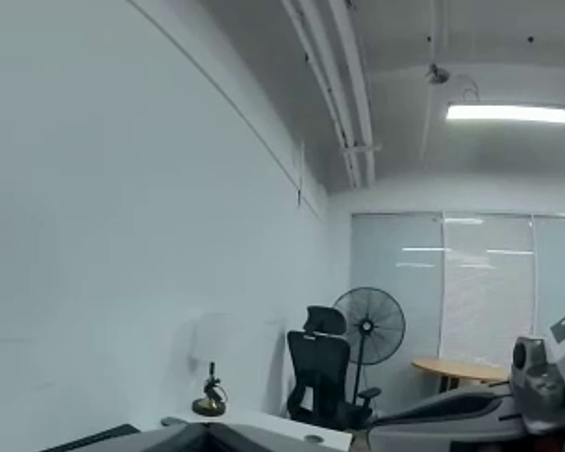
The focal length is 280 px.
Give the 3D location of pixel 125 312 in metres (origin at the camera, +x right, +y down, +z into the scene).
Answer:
(-0.429, 0.229, 0.658)

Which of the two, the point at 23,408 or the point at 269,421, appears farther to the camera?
the point at 269,421

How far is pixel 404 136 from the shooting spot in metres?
3.666

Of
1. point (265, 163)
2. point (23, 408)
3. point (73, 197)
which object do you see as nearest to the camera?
point (23, 408)

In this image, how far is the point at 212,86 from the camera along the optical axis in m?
1.232

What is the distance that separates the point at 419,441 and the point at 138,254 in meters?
0.784

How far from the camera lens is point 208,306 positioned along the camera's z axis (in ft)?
3.460

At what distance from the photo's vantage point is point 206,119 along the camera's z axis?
116.4cm

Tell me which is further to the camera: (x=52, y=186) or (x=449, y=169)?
(x=449, y=169)

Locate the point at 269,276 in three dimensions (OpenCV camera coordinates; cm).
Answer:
(-7.2, 30.4, 168.2)

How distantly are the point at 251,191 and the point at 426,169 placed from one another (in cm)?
281.4

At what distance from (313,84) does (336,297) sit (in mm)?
2355

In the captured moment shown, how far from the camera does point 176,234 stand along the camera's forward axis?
912 millimetres

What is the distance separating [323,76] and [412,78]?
148.9 cm

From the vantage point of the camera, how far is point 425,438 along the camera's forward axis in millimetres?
140

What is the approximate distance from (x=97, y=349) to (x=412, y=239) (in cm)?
339.1

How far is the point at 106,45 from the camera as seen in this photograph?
0.683 m

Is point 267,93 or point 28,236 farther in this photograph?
point 267,93

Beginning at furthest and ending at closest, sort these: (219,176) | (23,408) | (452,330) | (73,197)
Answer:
(452,330)
(219,176)
(73,197)
(23,408)

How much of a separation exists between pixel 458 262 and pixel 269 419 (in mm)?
3020

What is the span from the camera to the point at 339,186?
12.279 ft

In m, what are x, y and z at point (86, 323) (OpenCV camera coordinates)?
(-0.471, 0.224, 0.536)

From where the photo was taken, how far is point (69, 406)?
441mm
